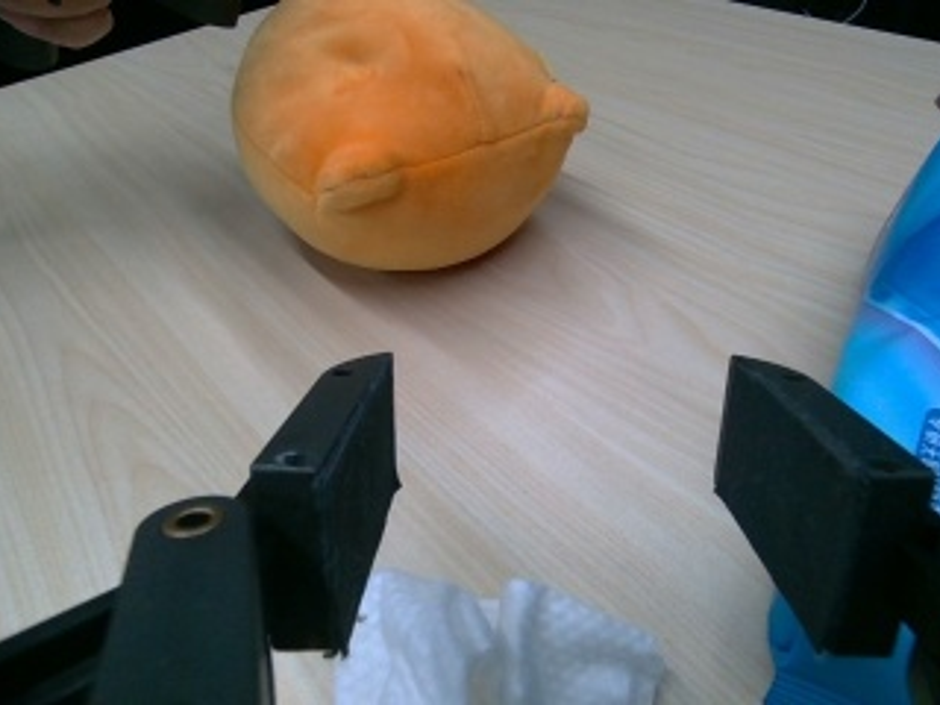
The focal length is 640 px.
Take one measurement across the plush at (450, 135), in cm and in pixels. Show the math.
Real span ~ 13.1 cm
Edge pixels: (236, 135), (574, 135)
Span in the image = 574 - 236 = 338 px
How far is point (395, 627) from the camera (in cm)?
14.0
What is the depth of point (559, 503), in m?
0.20
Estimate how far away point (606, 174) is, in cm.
33.2
